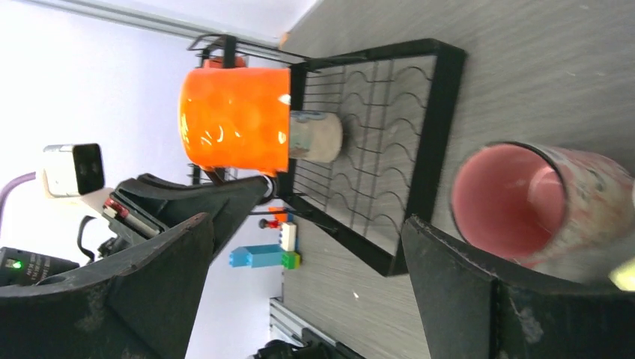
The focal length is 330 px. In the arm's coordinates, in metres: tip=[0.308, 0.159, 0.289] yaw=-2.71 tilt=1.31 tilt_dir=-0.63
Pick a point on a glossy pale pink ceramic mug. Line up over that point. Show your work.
Glossy pale pink ceramic mug: at (541, 203)
Where the gripper would land: (586, 224)
Offset right in the image ≈ -0.030 m
Offset up in the image ≈ 0.019 m
Image right, in the arm's axes = (cos(yaw), sin(yaw)) = (cos(-2.71), sin(-2.71)) = (-0.908, -0.418)
Image up, in the arm's axes = (-sin(yaw), cos(yaw)) = (0.418, -0.908)
Move = offset right · image right + offset up · image up = -0.030 · (-0.908, -0.418) + 0.019 · (0.418, -0.908) = (0.035, -0.005) m
Goal = tip + move = (0.308, 0.159) + (0.035, -0.005) = (0.343, 0.154) m
Distance to move = √(0.035² + (-0.005)²) = 0.035 m
Lined up already (within 0.02 m)? 0.035 ≥ 0.02, so no
